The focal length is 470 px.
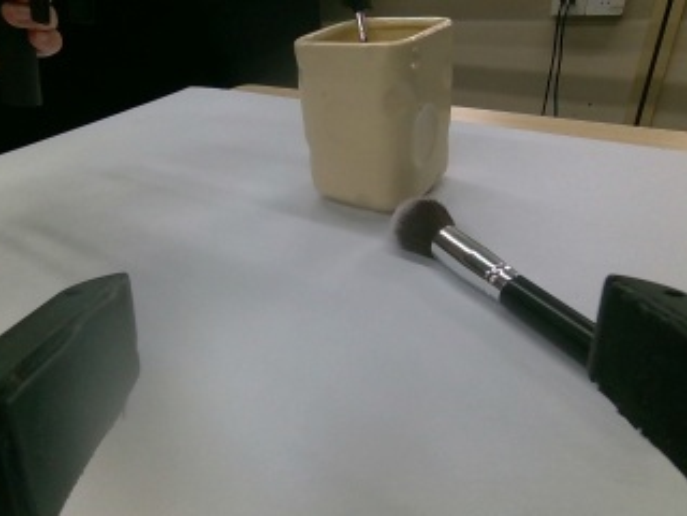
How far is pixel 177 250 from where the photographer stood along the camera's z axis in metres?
0.304

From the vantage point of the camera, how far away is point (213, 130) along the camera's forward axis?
50.4 cm

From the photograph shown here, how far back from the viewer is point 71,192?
1.317 feet

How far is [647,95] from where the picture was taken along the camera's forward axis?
1.275 meters

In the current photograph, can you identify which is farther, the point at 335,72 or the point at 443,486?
the point at 335,72

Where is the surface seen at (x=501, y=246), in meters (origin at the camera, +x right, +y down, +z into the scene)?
(0.091, -0.007, 0.276)

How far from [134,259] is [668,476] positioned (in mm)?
292

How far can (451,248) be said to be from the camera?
0.252 meters

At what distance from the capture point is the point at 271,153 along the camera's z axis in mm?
432

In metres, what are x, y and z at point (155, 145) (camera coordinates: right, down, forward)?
(-0.199, -0.120, 0.483)

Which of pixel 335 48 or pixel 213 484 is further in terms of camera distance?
pixel 335 48

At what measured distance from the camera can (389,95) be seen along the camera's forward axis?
0.874 ft

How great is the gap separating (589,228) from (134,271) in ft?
0.915

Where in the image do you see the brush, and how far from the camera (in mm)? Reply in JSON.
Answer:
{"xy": [494, 271], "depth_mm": 232}

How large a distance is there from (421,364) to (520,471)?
0.190 feet

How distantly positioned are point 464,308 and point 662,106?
4.505 ft

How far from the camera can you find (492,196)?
32.5cm

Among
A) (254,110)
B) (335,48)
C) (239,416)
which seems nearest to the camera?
(239,416)
